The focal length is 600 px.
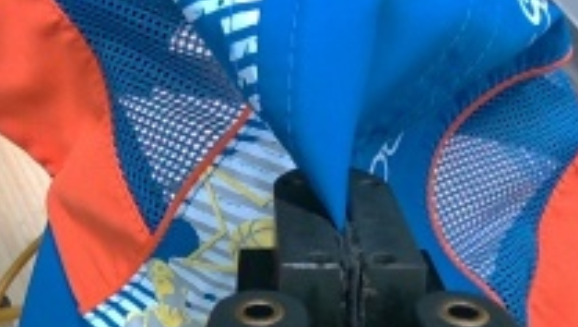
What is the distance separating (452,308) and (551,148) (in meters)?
0.082

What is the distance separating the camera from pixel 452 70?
4.75 inches

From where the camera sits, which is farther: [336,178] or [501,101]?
[501,101]

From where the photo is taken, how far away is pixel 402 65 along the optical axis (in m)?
0.112

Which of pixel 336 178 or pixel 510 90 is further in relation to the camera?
pixel 510 90

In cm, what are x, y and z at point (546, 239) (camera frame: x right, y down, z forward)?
(6.0, 1.8, 14.1)

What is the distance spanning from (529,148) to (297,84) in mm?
71

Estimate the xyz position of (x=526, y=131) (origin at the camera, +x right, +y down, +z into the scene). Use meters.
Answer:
(0.054, -0.007, 0.139)

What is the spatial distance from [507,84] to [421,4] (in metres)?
0.036

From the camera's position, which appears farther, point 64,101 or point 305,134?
point 64,101

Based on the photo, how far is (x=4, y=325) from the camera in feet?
1.276

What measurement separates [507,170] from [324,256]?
0.072 metres

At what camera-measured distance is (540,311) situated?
0.452ft

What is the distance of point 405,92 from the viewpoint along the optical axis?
0.120m

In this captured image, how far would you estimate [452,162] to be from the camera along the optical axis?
0.136 metres

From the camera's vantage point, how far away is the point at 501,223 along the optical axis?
0.456 ft

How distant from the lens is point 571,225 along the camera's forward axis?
142 millimetres

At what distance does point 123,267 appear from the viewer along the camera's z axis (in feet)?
0.441

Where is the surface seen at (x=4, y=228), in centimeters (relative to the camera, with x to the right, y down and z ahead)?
(-20.3, 4.6, 42.3)

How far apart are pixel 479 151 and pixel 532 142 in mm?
13

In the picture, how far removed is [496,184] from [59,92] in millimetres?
104
